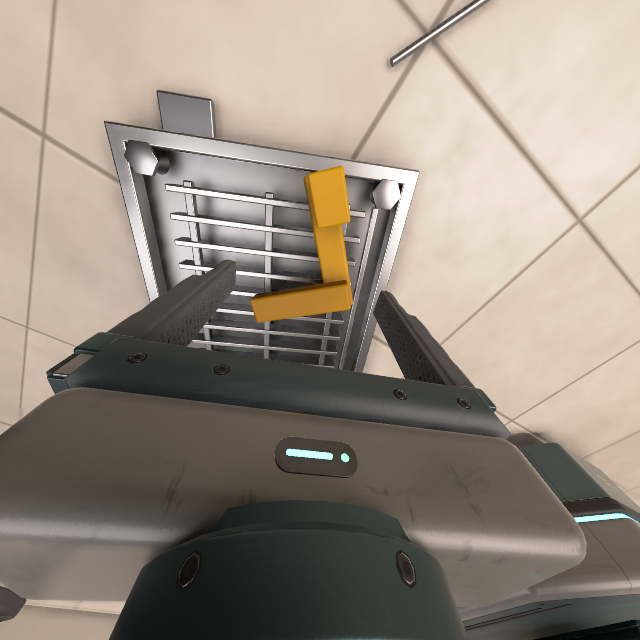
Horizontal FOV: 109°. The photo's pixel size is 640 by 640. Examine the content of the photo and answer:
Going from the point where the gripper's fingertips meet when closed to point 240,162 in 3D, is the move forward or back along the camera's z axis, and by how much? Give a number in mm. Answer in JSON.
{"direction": "forward", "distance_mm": 75}

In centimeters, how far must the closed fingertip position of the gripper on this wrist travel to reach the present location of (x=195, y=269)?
19.7

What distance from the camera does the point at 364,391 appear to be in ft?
0.246

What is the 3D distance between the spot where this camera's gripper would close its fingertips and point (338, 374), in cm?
13.6

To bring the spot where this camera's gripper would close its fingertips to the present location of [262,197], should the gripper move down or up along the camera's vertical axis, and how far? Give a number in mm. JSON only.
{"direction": "up", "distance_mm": 118}

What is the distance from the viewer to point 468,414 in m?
0.076

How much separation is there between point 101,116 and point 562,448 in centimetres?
100.8

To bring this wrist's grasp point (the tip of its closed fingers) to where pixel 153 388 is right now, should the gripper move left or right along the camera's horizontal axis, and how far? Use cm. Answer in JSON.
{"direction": "left", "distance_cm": 3.3}

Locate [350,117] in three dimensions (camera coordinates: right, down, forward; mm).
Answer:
(36, -240, 271)

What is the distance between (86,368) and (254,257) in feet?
0.981

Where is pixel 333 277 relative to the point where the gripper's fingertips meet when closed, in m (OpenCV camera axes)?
(0.027, -0.027, 0.088)

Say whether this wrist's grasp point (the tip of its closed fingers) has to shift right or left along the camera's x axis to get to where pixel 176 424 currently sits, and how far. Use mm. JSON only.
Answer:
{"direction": "left", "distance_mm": 23}

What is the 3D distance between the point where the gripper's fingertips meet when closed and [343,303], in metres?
0.089

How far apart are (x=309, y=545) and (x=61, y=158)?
1.538 feet

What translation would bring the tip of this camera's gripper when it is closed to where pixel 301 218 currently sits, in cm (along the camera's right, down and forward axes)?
(-1.6, -11.1, 10.7)

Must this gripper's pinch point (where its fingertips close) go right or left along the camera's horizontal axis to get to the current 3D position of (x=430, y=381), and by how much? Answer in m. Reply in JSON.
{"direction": "right", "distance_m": 0.067}

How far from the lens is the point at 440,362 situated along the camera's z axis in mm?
120

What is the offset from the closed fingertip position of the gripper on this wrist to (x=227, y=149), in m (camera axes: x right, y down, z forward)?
(-0.093, -0.161, 0.047)

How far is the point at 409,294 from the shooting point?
1.257ft

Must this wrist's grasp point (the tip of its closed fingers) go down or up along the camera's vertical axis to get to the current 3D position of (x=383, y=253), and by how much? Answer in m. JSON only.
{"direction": "up", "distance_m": 0.064}
